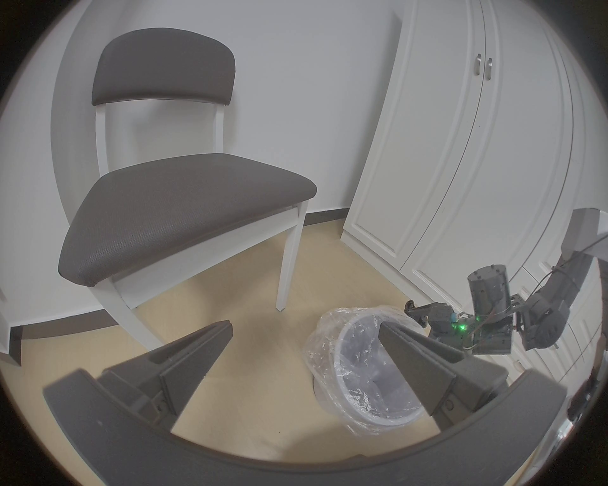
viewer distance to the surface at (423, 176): 54.0 centimetres
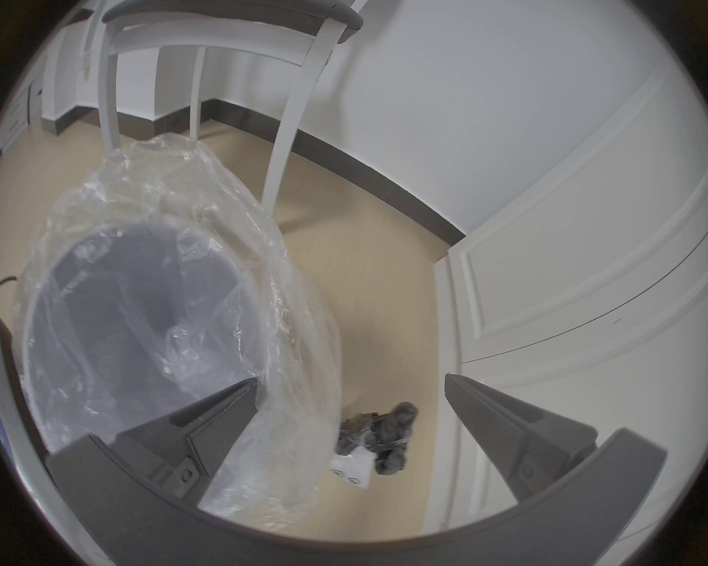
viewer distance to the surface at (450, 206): 72.4 centimetres
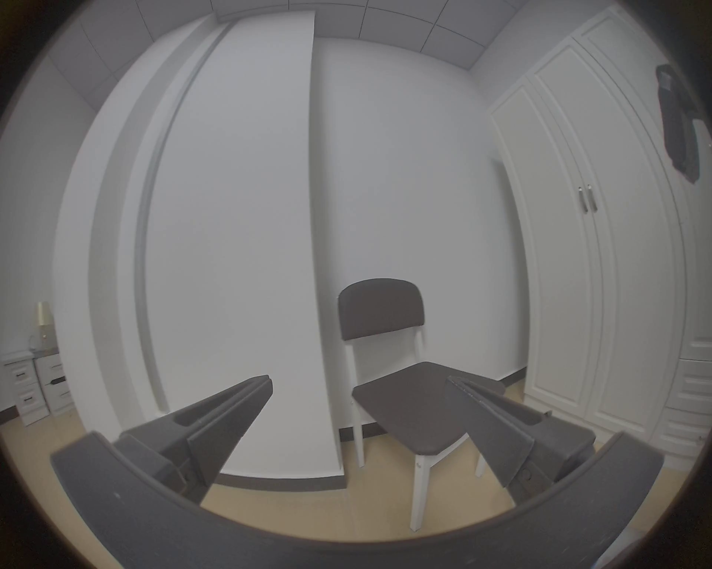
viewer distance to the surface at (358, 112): 87.9 centimetres
